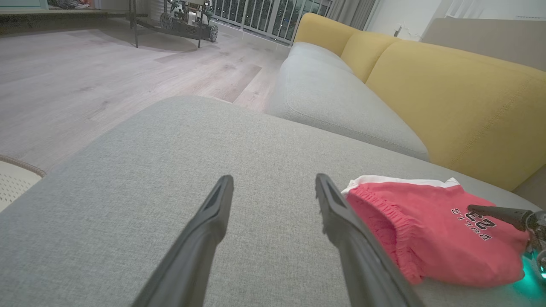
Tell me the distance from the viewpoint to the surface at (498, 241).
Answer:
274 mm
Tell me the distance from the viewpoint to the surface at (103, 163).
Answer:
244 mm
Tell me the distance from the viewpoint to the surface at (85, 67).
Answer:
1203 mm
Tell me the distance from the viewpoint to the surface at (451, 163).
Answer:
693 mm
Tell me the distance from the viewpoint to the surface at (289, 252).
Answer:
209 mm
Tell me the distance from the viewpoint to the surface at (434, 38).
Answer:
1452 mm
